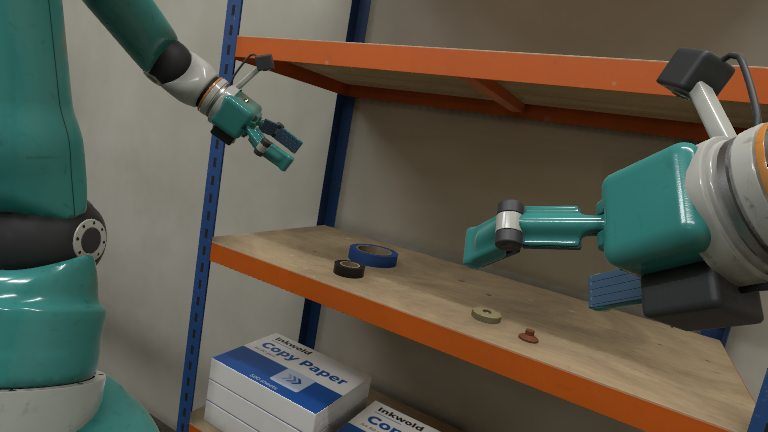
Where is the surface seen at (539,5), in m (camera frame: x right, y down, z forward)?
(0.359, -0.487, 1.062)

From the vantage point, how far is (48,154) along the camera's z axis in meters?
0.436

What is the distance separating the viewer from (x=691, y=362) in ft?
2.499

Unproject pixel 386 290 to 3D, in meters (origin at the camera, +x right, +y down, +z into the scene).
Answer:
(0.005, 0.138, 0.853)

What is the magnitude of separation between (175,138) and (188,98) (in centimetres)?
112.5

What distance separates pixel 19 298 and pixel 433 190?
3.028 feet

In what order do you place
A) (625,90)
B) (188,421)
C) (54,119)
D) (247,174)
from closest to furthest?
(54,119) → (625,90) → (188,421) → (247,174)

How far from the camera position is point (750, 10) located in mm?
879

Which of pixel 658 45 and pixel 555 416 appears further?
pixel 555 416

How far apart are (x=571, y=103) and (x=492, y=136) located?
21.5cm

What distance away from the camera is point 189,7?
64.04 inches

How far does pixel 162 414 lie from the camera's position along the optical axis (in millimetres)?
1806

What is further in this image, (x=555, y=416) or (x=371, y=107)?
(x=371, y=107)

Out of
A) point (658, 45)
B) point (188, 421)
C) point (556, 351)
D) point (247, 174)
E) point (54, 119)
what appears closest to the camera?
point (54, 119)

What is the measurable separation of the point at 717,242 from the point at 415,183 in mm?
1054

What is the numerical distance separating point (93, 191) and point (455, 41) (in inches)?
65.66

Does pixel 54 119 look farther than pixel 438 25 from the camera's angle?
No

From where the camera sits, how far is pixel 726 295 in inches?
7.49

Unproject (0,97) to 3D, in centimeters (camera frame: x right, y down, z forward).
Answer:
(-34.3, -10.6, 41.1)

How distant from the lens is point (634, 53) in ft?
3.198

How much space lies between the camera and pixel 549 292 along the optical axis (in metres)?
1.054

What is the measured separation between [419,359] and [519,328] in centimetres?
53.3

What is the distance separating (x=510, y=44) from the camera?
1098 millimetres
